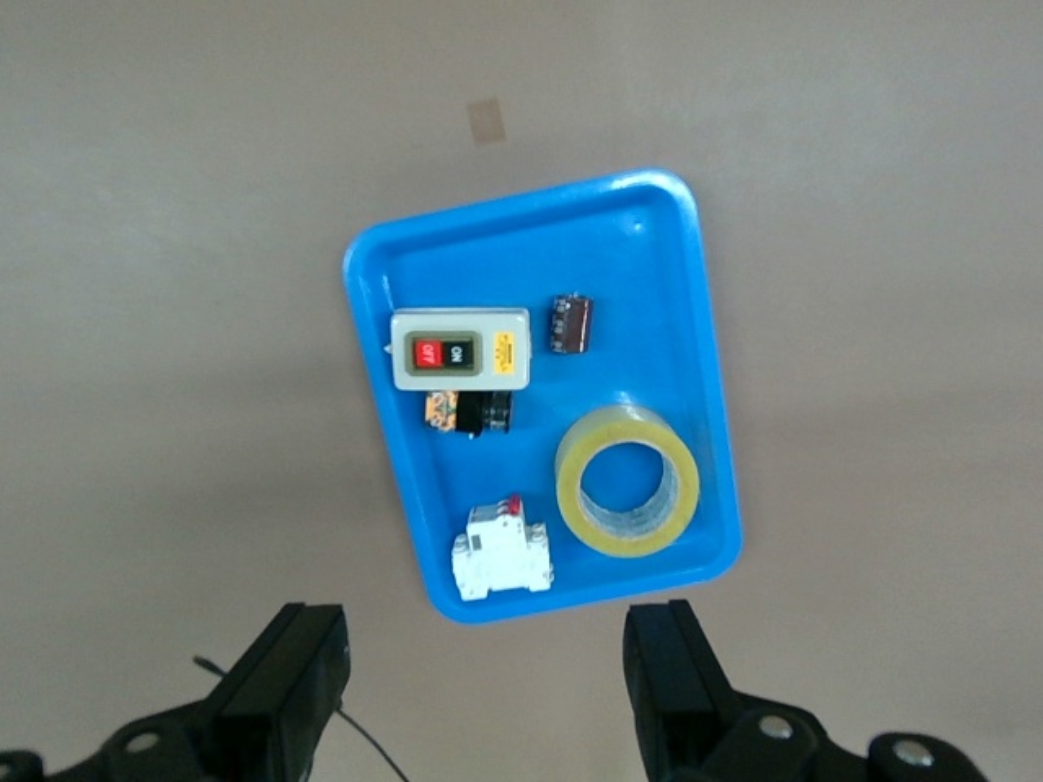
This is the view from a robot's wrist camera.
Prompt: Is the blue tray near <613, 237> too wide to fit in the gripper, which opens to 0.2 meters?
A. Yes
B. No
Response: A

Prompt: To put the tape at the blue tray near <613, 237>, which way in the frame must it move? Pick up or down.
A. down
B. up
Response: B

